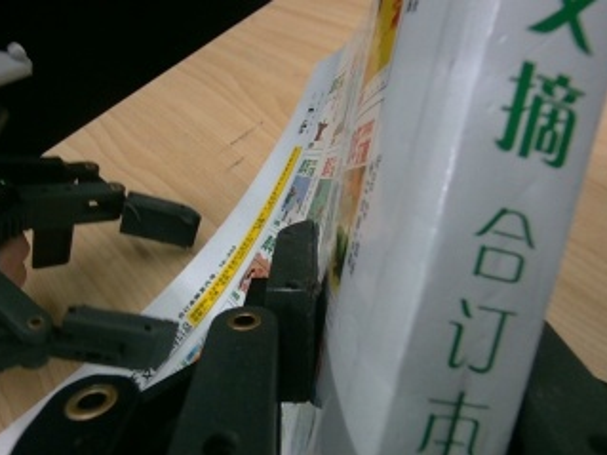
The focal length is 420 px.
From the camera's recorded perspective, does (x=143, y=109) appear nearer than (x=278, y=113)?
No

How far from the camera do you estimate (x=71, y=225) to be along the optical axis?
210 millimetres

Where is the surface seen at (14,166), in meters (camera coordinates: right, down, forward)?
(-0.140, -0.030, 0.204)

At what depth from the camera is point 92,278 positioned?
25.4cm

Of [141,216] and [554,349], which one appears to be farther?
[141,216]

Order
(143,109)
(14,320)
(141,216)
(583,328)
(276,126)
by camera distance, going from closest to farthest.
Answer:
1. (14,320)
2. (583,328)
3. (141,216)
4. (276,126)
5. (143,109)

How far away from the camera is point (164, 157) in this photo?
1.027 ft

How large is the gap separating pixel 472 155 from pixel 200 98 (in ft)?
1.11

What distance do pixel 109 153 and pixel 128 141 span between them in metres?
0.02

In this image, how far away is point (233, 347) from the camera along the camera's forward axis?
6.6 centimetres

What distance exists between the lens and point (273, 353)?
65 millimetres

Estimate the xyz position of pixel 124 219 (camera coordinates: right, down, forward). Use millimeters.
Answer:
(-96, -4, 225)

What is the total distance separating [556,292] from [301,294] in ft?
0.48

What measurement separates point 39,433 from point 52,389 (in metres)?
0.20

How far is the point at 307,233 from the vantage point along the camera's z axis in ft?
0.37

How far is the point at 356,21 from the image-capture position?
1.173 feet

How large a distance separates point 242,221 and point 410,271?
189 millimetres

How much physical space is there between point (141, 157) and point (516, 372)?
12.51 inches

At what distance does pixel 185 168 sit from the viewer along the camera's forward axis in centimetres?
29.7

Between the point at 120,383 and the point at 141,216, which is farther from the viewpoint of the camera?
the point at 141,216

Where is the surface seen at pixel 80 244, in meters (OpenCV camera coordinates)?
(-0.146, 0.011, 0.276)

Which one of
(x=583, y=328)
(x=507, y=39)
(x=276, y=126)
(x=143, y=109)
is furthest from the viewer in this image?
(x=143, y=109)

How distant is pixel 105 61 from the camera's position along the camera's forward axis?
1204 mm
